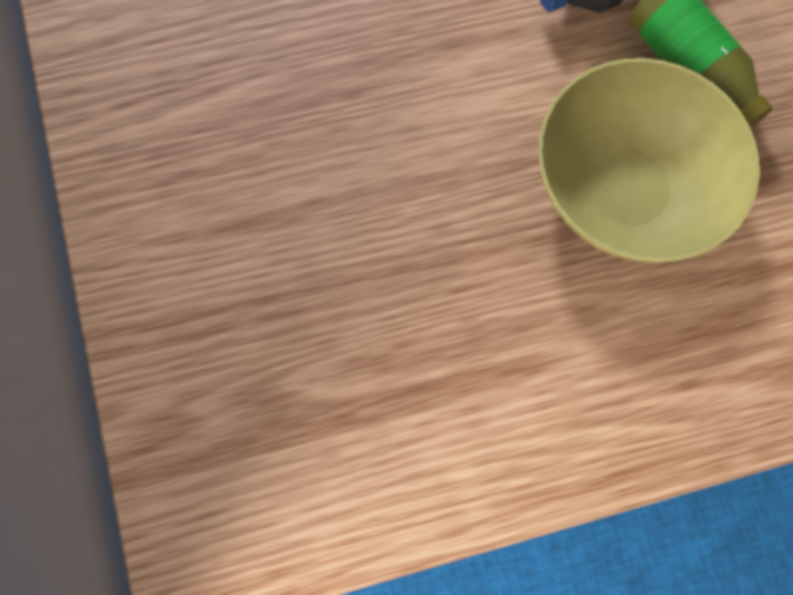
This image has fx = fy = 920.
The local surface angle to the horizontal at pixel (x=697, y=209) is 43°.
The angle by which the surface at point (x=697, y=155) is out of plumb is 45°.
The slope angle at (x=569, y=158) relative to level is 40°.
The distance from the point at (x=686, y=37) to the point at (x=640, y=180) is 4.7 inches.
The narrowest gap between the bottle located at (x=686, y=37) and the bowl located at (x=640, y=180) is 0.6 inches.
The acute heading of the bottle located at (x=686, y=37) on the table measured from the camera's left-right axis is 56°.
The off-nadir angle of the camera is 17°.
